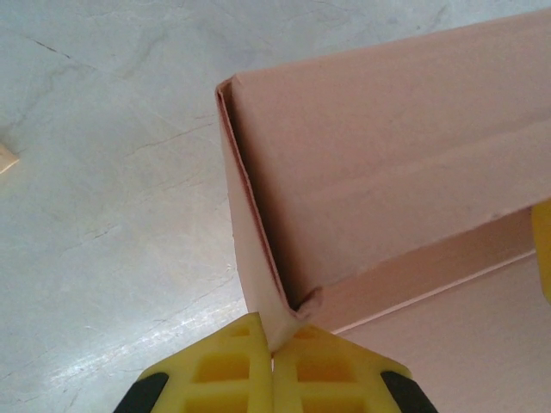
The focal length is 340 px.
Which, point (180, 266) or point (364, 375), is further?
point (180, 266)

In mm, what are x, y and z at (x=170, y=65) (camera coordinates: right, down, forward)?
(-66, -95, 224)

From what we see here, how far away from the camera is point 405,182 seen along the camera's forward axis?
0.074 m

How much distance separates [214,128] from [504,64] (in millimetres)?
187

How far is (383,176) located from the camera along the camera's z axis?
2.91 inches

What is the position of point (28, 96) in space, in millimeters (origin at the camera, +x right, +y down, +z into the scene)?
(-139, -64, 192)

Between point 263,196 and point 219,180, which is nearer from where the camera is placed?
point 263,196

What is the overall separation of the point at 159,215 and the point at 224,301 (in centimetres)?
8.9

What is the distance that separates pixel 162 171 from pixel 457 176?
0.198 meters

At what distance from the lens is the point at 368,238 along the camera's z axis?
67 mm

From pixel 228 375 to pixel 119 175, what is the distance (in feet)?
0.603

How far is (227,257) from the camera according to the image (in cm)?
26.8

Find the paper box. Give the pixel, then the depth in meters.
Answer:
(387, 155), 0.076 meters

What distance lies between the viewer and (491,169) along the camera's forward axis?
77 mm

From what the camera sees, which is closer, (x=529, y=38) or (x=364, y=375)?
(x=364, y=375)

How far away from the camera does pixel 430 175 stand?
7.5cm

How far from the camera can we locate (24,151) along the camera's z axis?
195mm

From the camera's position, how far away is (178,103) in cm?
23.1
